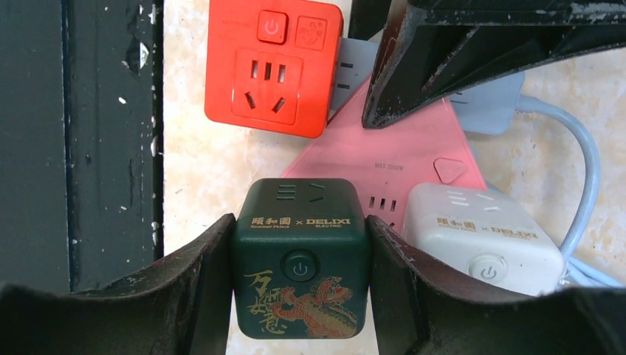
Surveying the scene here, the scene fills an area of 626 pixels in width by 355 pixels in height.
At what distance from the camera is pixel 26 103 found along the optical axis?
22.2 cm

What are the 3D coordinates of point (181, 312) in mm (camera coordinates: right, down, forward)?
(-30, 30, 72)

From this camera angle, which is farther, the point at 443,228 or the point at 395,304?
the point at 443,228

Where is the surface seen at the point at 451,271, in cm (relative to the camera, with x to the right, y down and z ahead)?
(3.8, 2.5, 8.8)

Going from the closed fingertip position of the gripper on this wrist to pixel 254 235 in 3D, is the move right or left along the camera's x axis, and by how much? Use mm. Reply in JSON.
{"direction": "left", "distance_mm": 18}

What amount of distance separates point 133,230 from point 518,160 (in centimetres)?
29.4

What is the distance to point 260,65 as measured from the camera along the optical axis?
0.519 ft

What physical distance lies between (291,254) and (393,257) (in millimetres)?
40

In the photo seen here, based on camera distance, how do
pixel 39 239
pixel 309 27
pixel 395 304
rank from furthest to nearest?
pixel 39 239 → pixel 309 27 → pixel 395 304

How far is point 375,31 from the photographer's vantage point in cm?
20.5

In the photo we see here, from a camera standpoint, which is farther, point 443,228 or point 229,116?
point 229,116

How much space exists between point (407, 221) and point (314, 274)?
0.218ft

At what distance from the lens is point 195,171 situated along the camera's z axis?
236 millimetres

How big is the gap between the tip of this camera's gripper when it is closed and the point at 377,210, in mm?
52

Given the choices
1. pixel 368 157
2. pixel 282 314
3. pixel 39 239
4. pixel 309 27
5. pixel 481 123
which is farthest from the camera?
pixel 39 239

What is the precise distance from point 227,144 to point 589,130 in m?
0.273

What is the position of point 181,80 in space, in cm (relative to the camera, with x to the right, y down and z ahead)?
(-9.5, -7.2, 23.1)

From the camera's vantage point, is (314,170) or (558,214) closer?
(314,170)

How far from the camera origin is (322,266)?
122 millimetres

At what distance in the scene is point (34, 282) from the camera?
9.12 inches

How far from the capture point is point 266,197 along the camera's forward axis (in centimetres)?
14.2

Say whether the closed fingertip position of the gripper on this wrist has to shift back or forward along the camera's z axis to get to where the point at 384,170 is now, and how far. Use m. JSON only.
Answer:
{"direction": "forward", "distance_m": 0.025}

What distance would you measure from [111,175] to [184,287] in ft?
0.646

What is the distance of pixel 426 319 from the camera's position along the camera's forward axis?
0.227ft

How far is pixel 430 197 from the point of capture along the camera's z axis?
0.523 ft

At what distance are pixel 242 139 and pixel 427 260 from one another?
0.172 metres

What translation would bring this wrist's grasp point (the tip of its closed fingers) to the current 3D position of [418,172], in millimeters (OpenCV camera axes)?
(61, -24, 24)
